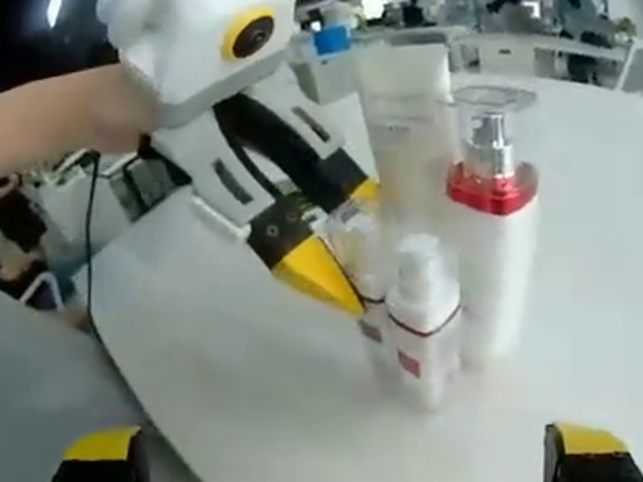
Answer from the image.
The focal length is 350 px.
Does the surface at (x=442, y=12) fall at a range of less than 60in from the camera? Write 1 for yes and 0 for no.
0
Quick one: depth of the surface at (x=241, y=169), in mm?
158mm
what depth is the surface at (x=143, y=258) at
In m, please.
0.478m
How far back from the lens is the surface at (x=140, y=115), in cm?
14.8cm
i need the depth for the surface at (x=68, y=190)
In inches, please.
57.3in
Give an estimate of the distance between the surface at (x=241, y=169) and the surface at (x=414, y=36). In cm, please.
208.2cm
